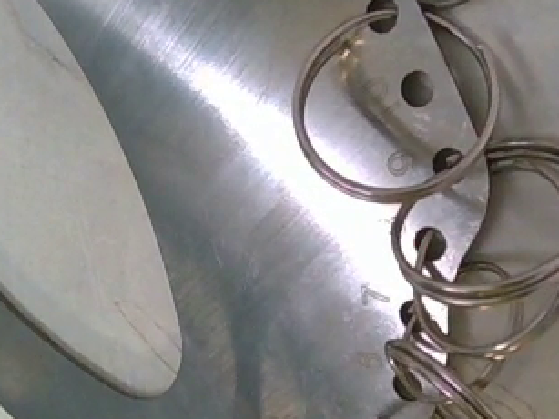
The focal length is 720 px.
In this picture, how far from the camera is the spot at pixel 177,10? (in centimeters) Approximately 10.4 cm.
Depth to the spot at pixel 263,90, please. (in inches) Roughly 3.8 in.
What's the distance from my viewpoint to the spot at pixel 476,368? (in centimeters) Maybe 8.7 cm.
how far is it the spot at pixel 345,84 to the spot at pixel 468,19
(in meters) 0.017 m or so.
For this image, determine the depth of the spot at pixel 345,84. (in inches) I'd say 3.5 in.
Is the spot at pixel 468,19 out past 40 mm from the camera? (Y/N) Y
